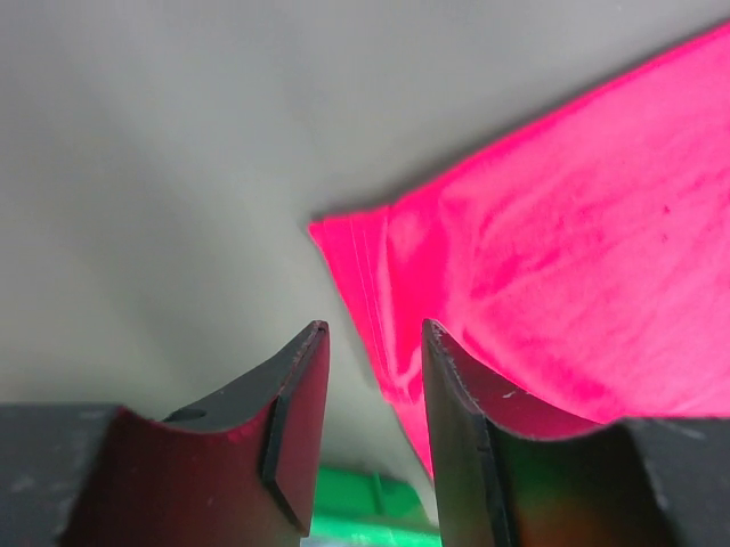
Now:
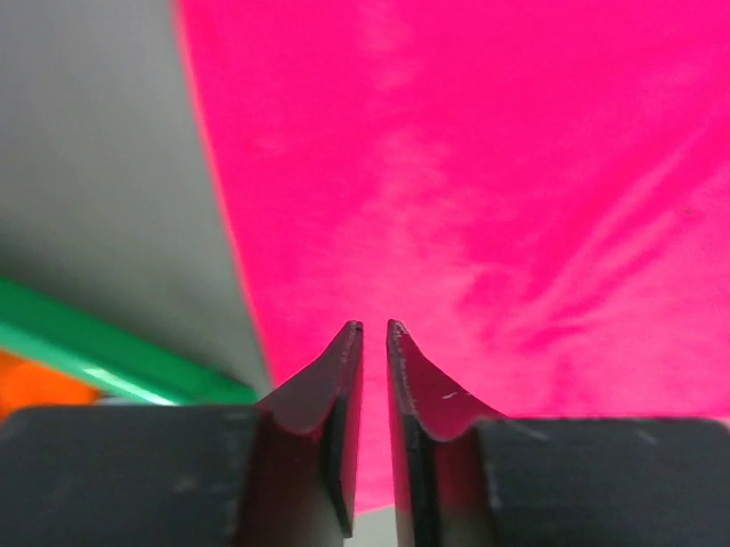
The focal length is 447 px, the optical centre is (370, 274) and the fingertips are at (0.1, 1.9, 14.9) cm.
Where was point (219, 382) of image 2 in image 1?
[383, 486]
